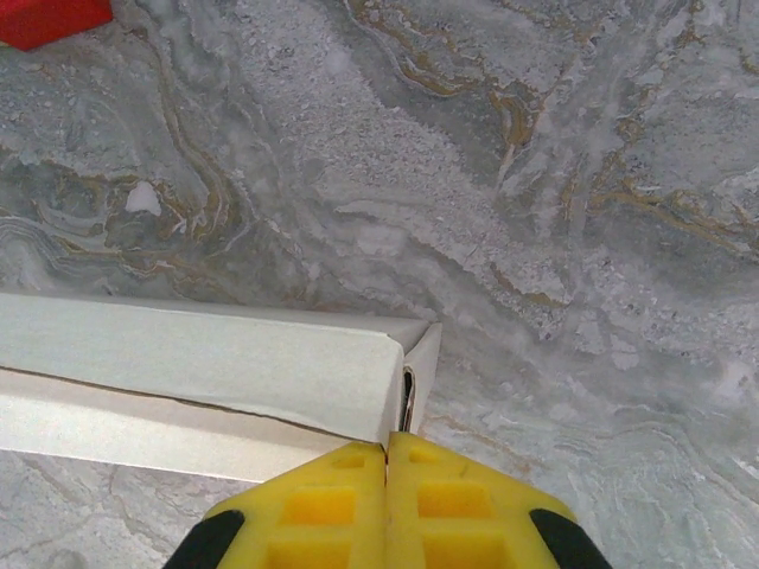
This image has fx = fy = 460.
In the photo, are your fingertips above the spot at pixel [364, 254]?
no
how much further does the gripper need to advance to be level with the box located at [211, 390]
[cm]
around 1.2 centimeters
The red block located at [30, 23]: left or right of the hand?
left
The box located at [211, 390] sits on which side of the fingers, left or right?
left
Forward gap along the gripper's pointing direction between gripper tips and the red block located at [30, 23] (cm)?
around 20.9 centimeters
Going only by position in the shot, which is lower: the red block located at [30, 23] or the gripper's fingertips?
the gripper's fingertips
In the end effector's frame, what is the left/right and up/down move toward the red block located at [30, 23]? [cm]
left 18.5 centimeters, then up 9.3 centimeters
